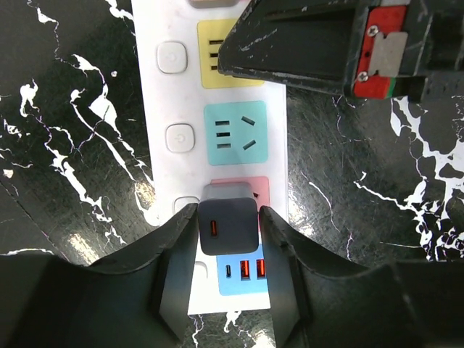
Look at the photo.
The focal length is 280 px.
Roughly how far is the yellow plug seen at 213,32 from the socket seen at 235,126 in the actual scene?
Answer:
1.9 inches
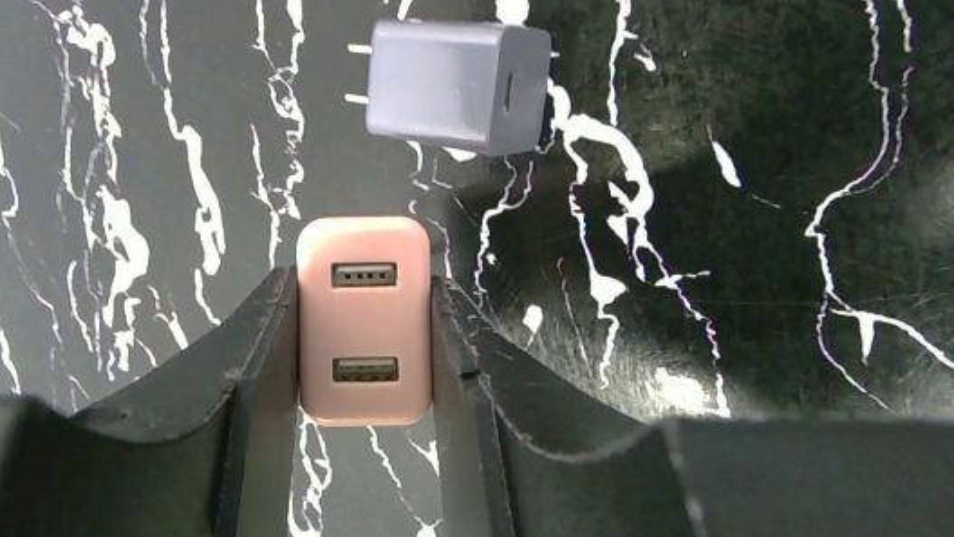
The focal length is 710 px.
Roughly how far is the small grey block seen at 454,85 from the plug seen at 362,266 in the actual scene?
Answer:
1.8 inches
